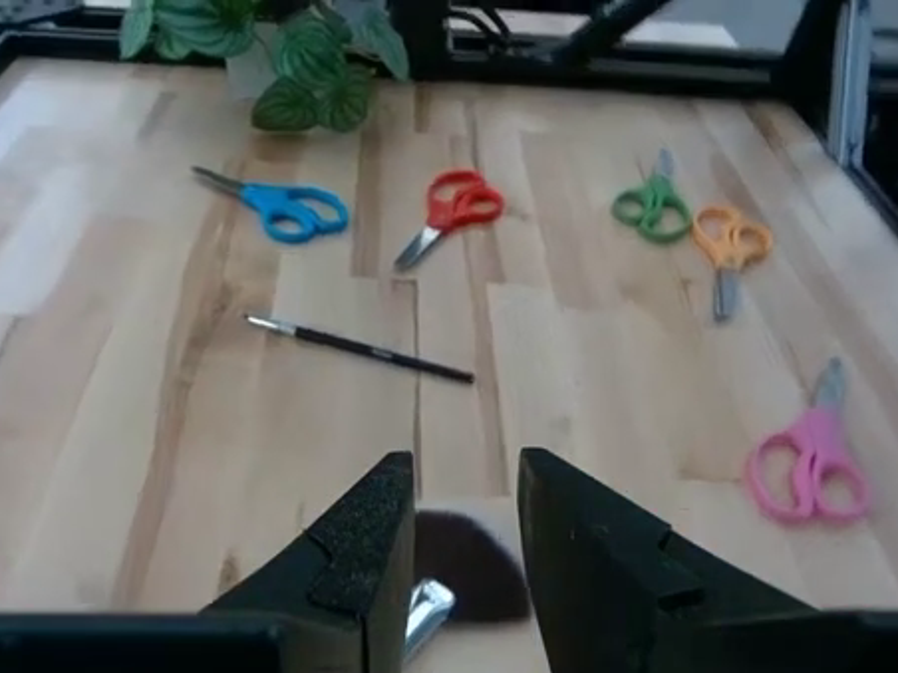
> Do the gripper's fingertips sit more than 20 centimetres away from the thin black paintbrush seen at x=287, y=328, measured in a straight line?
Yes
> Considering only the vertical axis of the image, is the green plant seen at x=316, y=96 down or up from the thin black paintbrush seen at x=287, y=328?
Up
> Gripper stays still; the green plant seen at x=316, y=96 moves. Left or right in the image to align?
Right
